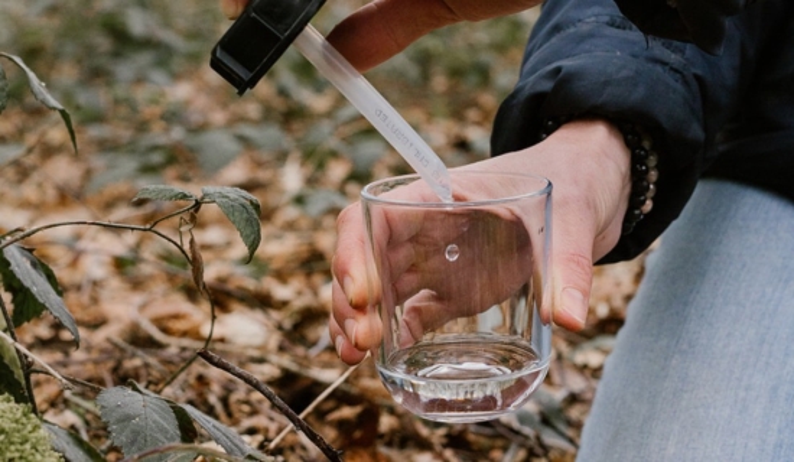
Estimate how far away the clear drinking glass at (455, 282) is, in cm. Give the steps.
Endpoints: (455, 171), (455, 422)
Real size ≈ 10.4 cm
Size in the image = 422 − 171 = 251 px
Focal length ≈ 1380 px
Depth = focal length × real size / size in the image = 1380 × 10.4 / 251 = 57.2 cm
